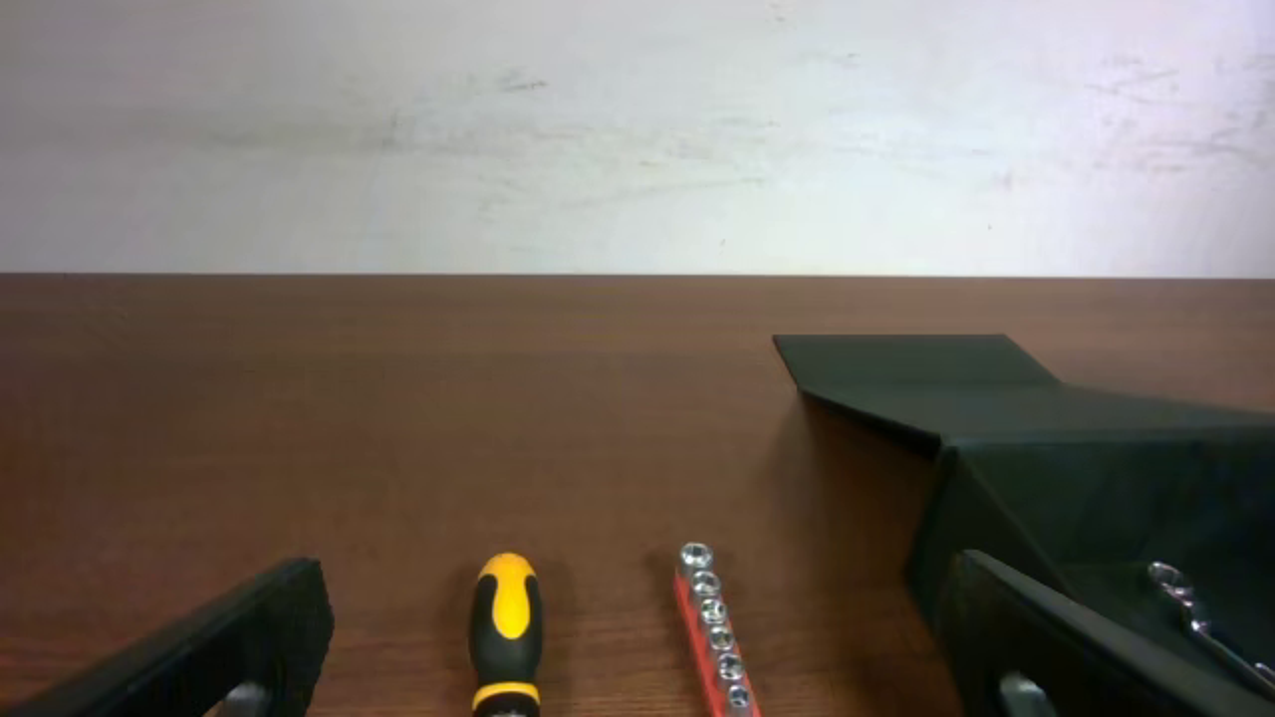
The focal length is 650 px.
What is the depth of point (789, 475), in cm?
38.2
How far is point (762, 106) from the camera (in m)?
0.556
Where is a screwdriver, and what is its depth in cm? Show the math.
Position in the image: (507, 618)
Opposite edges: (469, 635), (542, 635)
Apparent size = 542 − 469 = 73 px
Actual size ≈ 2.8 cm
Distance = focal length × actual size / apparent size = 650 × 2.8 / 73 = 24.9 cm
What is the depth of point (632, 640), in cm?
28.1
